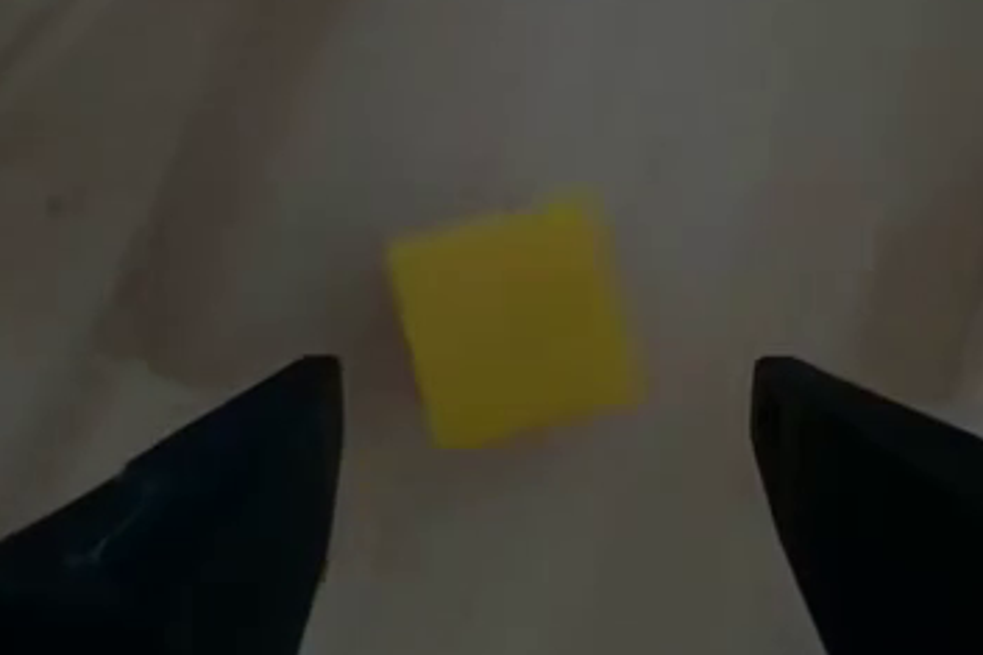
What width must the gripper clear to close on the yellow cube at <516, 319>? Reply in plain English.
It measures about 0.030 meters.
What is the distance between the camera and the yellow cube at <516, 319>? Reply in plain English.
Somewhere near 0.126 meters.
